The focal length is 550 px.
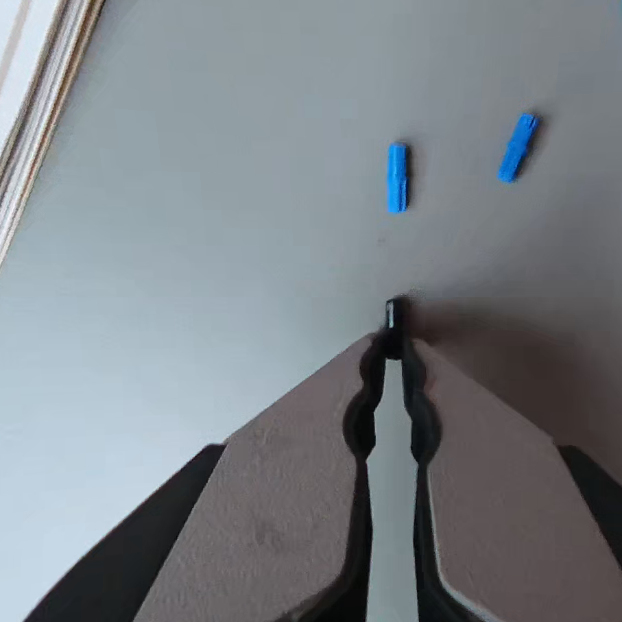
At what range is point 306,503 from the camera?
0.081 meters

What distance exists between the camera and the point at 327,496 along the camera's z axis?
0.271 feet

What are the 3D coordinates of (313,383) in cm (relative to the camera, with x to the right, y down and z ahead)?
(0.1, 1.5, 11.2)

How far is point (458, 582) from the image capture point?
6.5cm

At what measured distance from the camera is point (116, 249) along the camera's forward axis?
0.156m

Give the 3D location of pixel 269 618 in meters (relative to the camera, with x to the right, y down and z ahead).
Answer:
(-0.005, 0.038, 0.064)

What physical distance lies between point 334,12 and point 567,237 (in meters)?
0.082

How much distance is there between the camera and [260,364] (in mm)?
157

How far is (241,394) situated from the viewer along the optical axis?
6.20 inches

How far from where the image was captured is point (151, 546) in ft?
0.254

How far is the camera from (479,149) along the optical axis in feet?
0.486

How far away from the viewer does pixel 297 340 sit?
0.510 feet

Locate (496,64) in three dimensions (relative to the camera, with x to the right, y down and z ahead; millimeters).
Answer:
(48, -61, 146)
